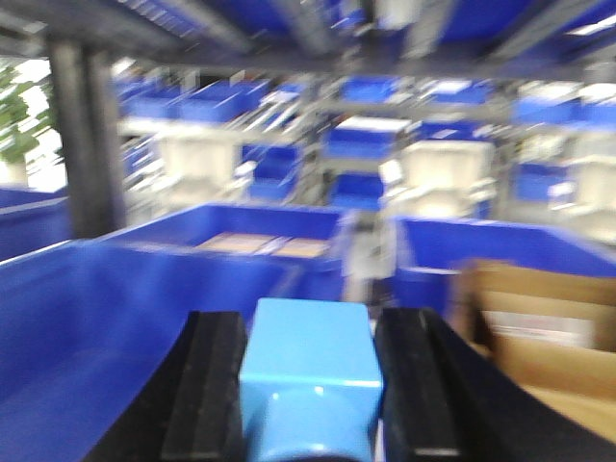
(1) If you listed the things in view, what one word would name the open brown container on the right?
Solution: Box
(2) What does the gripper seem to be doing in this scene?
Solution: Holding a light blue object
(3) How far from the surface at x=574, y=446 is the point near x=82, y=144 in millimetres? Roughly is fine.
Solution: ~855 mm.
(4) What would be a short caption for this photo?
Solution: Gripper holding an object near storage shelves
